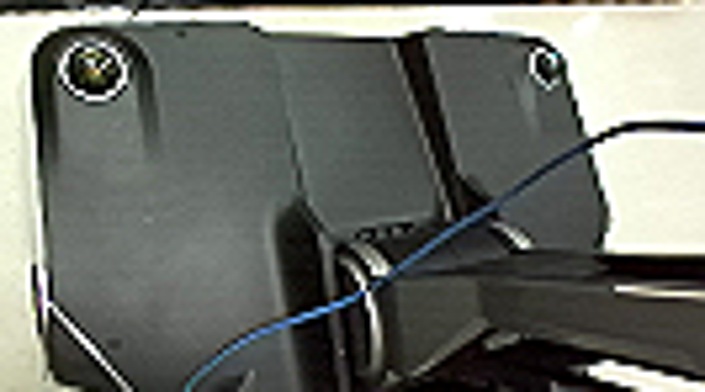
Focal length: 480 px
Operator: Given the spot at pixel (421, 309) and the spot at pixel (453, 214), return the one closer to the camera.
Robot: The spot at pixel (421, 309).
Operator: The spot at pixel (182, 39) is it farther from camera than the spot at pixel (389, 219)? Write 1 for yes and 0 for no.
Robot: 0
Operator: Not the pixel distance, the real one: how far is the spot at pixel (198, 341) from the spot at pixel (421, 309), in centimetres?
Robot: About 18.7 cm.
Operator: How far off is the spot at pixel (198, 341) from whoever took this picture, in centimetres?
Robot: About 39.5 cm.
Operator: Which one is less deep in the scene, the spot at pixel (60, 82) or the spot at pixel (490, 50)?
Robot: The spot at pixel (60, 82).
